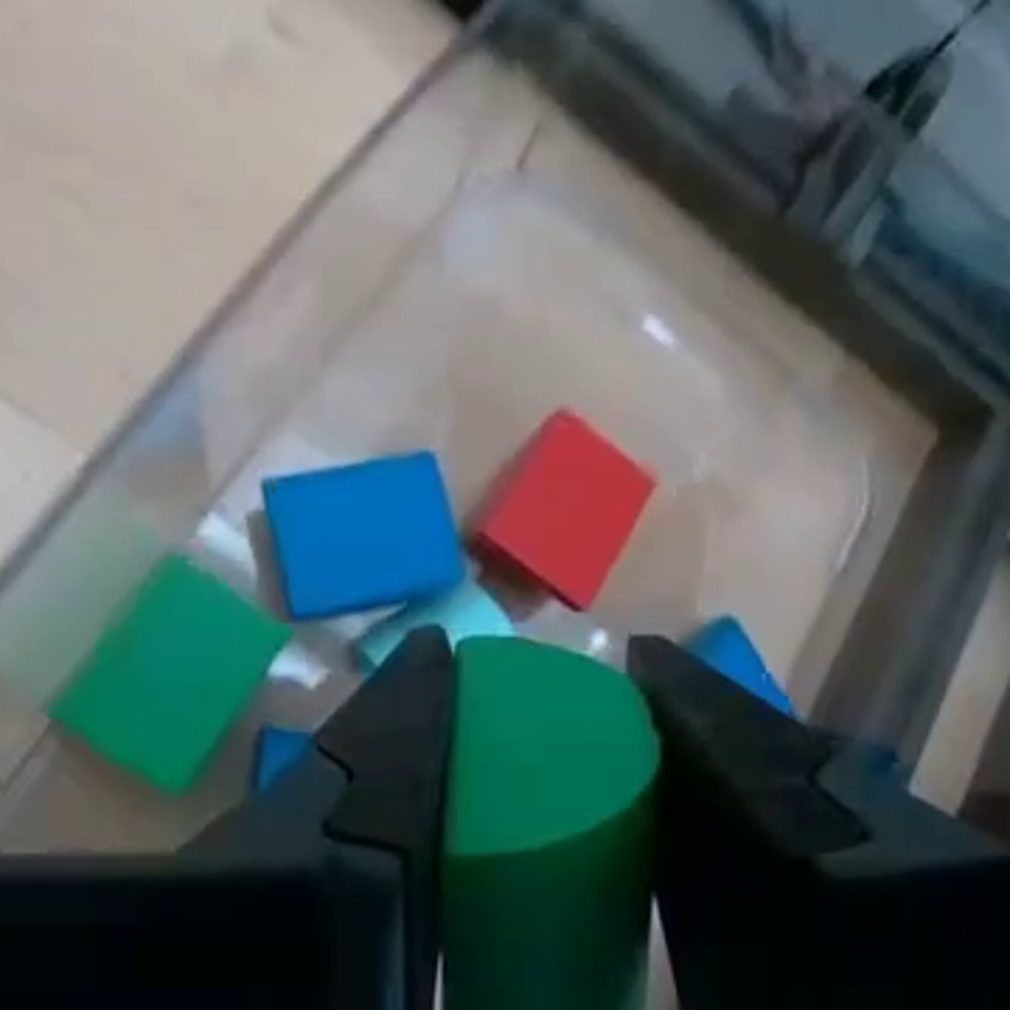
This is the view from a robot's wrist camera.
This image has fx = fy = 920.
To fit around the red block, the fingers should spread 0.030 m.
To fit around the green cube located at (x=155, y=697), the fingers should spread 0.029 m.
To fit around the blue cube located at (x=368, y=548), the fingers should spread 0.039 m.
The direct distance between the red block located at (x=568, y=503) and the blue cube located at (x=368, y=548) works out to 0.048 m.
From the viewpoint of this photo, the green cube located at (x=155, y=697) is 0.173 m away.
